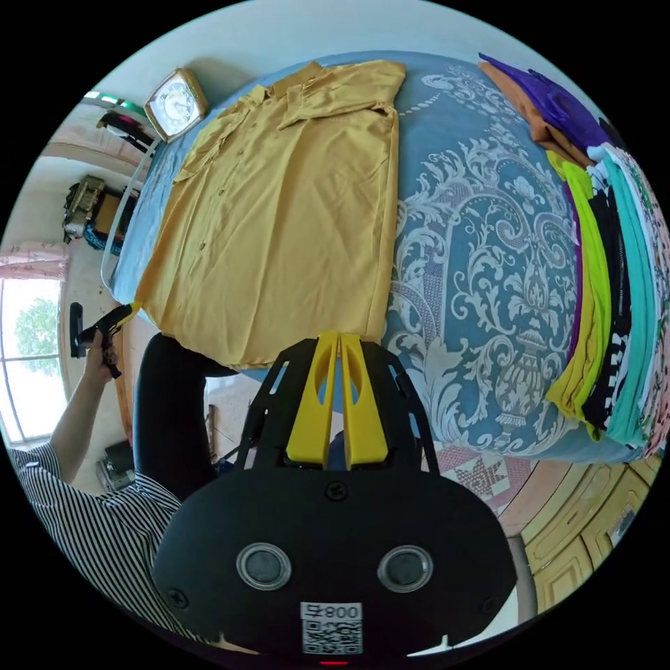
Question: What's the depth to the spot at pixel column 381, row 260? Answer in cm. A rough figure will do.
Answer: 20 cm

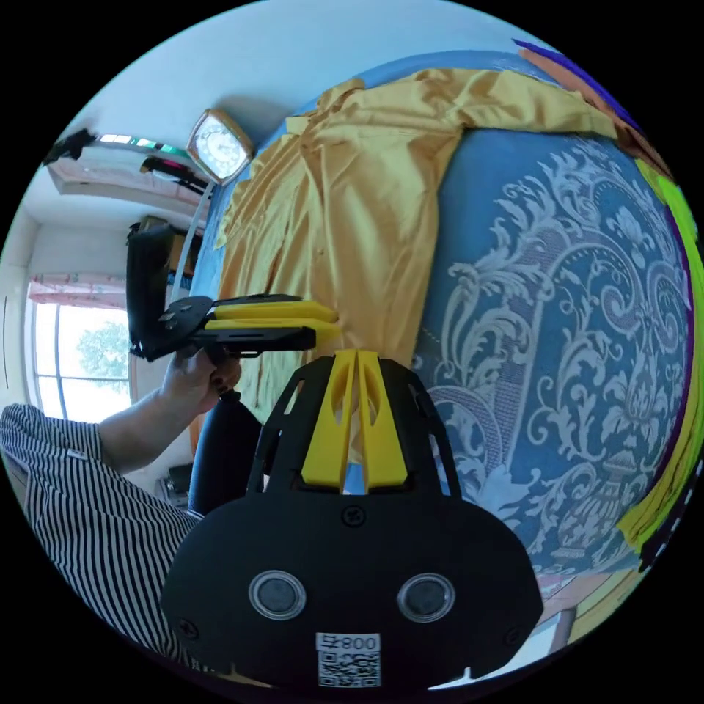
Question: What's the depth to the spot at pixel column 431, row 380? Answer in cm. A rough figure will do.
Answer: 17 cm

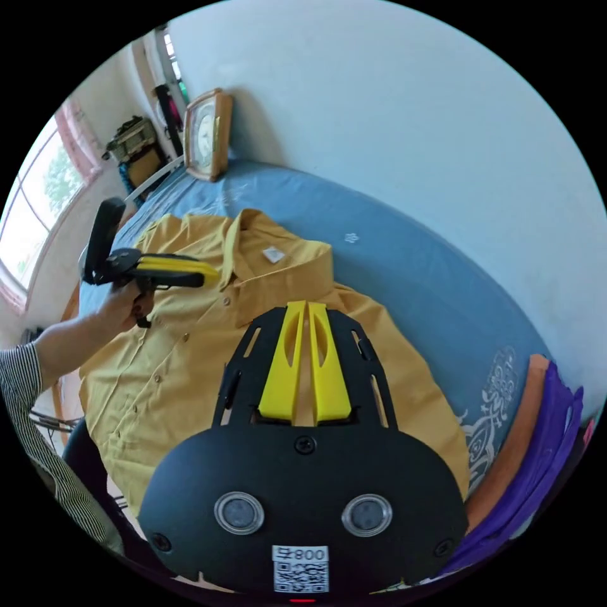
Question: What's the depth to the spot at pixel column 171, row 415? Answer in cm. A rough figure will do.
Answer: 24 cm

